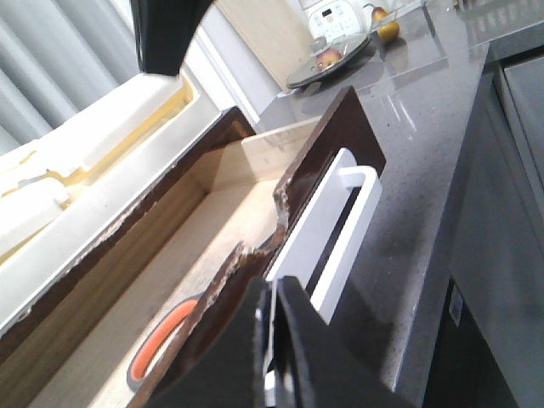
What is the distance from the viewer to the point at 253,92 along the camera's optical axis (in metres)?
1.212

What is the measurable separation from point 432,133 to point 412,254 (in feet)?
0.767

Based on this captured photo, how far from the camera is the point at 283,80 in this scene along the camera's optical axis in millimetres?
1227

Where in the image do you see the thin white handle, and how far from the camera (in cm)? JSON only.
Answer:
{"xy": [352, 227], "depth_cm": 24.3}

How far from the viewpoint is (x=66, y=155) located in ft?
1.018

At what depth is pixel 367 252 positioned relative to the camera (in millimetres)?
456

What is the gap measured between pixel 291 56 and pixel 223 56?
224 millimetres

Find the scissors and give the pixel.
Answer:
[162,341]

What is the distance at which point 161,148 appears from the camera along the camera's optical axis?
0.359 meters

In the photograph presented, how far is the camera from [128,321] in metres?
0.362

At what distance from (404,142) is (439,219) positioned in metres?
0.196

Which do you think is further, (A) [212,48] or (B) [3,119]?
(A) [212,48]

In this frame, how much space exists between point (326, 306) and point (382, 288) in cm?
21.6

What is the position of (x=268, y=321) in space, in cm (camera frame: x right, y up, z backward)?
(-0.1, -3.0, -9.3)

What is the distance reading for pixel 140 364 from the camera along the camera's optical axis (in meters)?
0.283

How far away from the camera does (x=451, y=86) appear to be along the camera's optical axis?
2.237 feet

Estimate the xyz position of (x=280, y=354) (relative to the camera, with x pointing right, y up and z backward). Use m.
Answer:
(0.002, -0.036, -0.091)

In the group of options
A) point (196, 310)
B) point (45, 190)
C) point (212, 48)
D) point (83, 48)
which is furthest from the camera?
point (212, 48)

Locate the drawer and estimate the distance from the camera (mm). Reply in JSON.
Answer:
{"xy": [336, 140], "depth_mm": 311}

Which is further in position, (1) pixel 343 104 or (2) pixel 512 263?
(2) pixel 512 263
